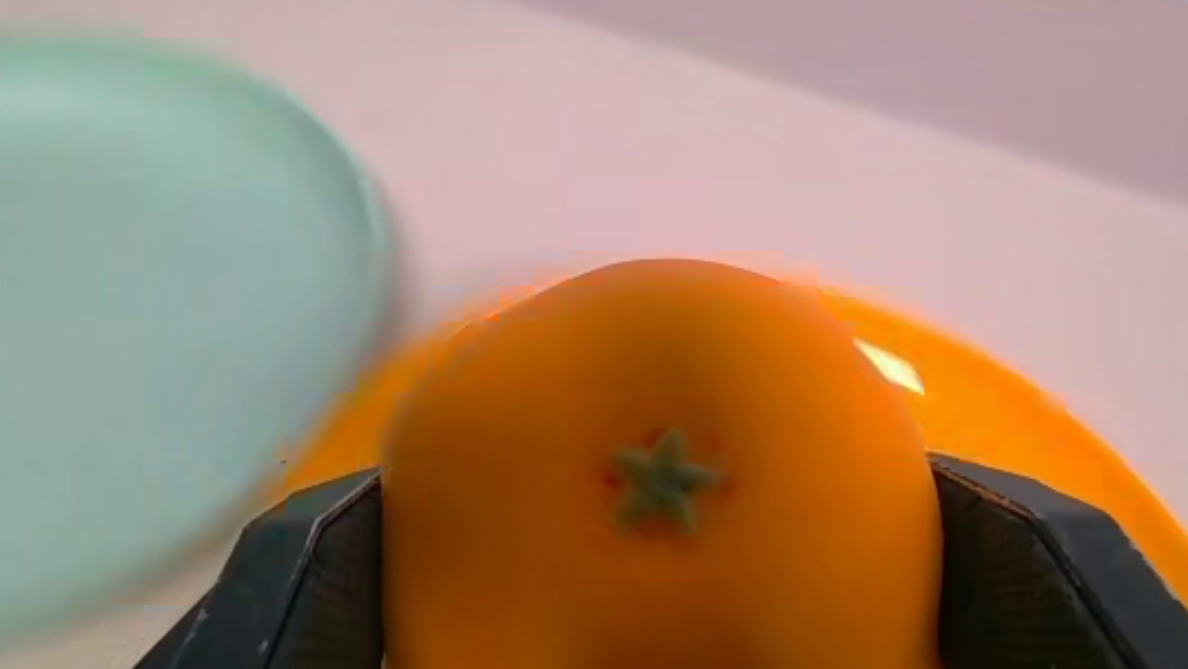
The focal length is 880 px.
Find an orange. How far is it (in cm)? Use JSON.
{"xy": [661, 510], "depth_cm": 8.3}
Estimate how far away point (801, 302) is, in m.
0.095
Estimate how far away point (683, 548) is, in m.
0.081
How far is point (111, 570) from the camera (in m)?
0.174
